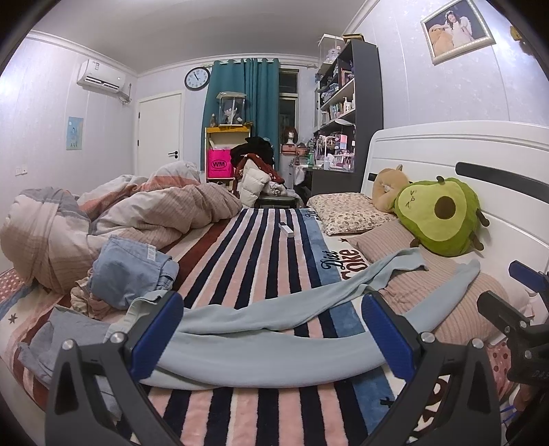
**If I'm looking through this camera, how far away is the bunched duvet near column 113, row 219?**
59.5 cm

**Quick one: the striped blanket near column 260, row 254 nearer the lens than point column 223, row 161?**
yes

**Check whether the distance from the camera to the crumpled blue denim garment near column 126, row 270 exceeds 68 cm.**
no

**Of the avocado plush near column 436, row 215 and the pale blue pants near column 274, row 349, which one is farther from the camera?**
the avocado plush

